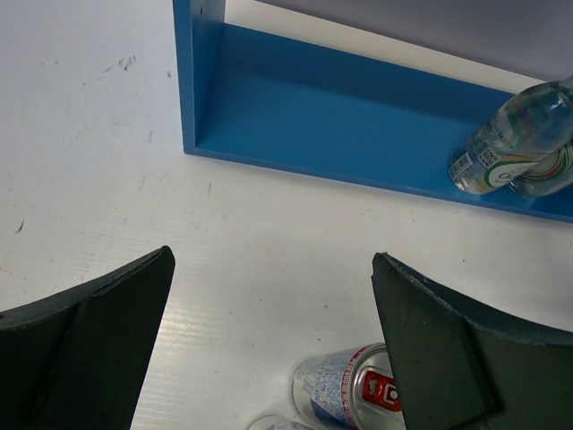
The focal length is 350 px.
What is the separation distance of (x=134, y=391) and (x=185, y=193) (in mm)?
250

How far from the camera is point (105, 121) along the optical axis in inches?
14.13

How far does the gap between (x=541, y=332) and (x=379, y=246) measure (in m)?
0.303

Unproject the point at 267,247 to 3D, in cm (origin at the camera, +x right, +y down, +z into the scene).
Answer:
(-1.7, 2.9, 33.9)

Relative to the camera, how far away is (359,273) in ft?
1.144

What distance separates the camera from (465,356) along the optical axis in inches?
2.88

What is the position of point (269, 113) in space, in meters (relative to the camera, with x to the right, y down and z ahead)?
(-0.018, -0.118, 0.397)

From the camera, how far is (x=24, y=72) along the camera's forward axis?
36.2 centimetres

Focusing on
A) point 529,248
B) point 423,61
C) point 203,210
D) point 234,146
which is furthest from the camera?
point 423,61

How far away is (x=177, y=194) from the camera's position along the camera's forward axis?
0.342m

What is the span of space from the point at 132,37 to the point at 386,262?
42.5 centimetres

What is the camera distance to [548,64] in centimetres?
53.5

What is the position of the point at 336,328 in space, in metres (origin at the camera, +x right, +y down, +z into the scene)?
(0.047, 0.102, 0.321)

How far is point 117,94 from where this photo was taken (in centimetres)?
37.5

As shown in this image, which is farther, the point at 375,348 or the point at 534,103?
the point at 534,103

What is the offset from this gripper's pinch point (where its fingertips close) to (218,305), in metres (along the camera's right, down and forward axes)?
(-0.052, 0.059, 0.158)

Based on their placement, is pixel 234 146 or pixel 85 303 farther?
pixel 234 146

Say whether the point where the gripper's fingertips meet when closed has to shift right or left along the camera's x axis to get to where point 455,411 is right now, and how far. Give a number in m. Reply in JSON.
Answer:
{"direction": "right", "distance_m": 0.044}

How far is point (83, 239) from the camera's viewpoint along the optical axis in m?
0.306

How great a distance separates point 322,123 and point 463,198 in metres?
0.186

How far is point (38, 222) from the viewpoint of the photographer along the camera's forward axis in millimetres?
303

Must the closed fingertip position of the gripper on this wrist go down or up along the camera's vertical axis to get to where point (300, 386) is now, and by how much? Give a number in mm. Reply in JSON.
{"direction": "down", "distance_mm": 110}

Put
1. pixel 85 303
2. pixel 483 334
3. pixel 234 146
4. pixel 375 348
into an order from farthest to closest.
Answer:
pixel 234 146, pixel 375 348, pixel 85 303, pixel 483 334

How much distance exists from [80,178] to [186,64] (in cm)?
15.5

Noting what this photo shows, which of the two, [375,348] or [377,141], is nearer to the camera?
[375,348]

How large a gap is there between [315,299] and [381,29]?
41.5 centimetres

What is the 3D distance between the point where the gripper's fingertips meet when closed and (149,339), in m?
0.056
